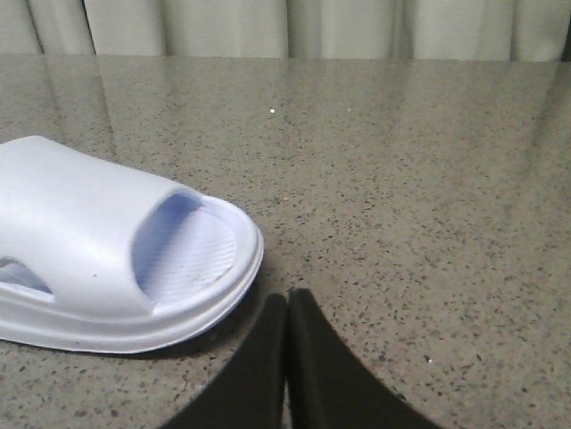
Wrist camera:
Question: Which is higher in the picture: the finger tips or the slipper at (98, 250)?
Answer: In the picture, the slipper at (98, 250) appears higher than the finger tips.

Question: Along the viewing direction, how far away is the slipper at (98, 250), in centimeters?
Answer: I'd say 16.3 cm.

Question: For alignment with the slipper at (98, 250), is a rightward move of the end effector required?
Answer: no

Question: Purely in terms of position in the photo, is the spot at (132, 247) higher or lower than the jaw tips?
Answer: In the photo, the spot at (132, 247) appears higher than the jaw tips.

